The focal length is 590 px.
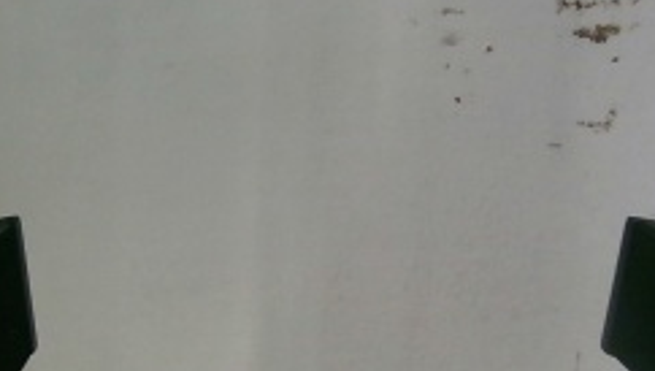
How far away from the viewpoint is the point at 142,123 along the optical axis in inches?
8.78

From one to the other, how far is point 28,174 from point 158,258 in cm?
6.1

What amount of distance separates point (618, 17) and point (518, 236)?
89 mm

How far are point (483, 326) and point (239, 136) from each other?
0.402 ft

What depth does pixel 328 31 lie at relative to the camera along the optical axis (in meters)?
0.224

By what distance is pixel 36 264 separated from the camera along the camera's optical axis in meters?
0.225

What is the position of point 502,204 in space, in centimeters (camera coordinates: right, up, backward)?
(6.7, -0.8, -23.6)

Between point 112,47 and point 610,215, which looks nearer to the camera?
point 112,47

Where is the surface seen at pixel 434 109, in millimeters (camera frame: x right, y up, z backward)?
(40, 29, -230)

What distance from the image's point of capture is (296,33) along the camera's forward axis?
22.4cm

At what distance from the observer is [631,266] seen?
3.76 inches

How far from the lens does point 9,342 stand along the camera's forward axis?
0.081 m

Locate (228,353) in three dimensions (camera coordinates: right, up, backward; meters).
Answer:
(-0.040, -0.068, -0.235)

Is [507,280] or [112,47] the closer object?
[112,47]

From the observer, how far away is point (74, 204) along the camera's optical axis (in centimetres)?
22.4

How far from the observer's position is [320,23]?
0.224 metres

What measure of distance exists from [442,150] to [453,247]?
39mm

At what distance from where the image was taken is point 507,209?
23.7 cm

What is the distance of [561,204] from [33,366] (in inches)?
8.73

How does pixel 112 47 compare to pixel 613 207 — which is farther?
pixel 613 207

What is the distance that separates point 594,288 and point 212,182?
0.155 meters
